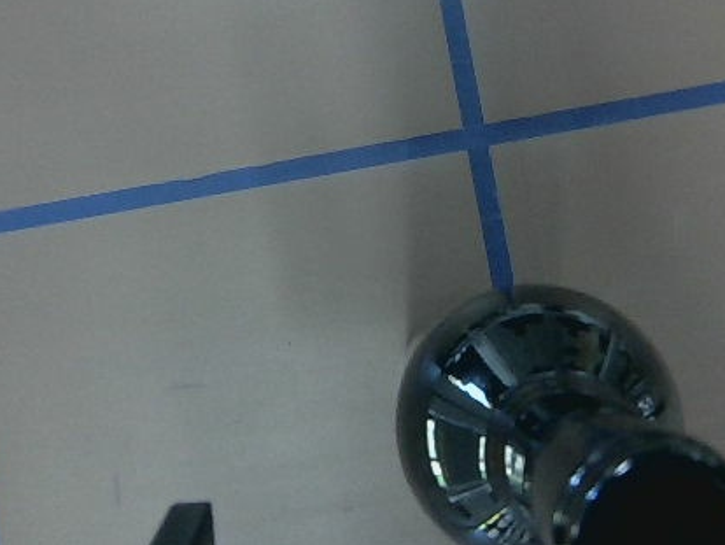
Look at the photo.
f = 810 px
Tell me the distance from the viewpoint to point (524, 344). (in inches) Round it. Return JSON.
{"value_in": 8}
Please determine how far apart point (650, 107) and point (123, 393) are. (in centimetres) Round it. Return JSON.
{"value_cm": 27}
